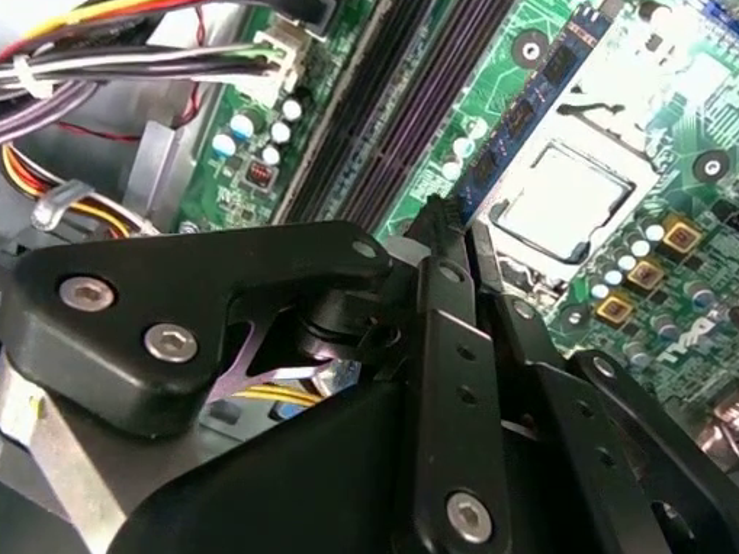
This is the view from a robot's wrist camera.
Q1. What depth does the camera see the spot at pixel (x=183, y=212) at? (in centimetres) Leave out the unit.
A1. 22.2

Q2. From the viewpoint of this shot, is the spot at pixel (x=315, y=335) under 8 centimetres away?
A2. No

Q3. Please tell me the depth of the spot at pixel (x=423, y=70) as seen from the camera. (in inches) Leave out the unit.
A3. 7.1

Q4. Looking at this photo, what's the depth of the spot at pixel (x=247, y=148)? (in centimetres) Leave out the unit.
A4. 19.9

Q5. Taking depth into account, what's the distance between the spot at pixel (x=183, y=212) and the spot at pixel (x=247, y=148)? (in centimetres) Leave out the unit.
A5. 4.2

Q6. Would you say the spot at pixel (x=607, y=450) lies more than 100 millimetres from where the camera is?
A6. No

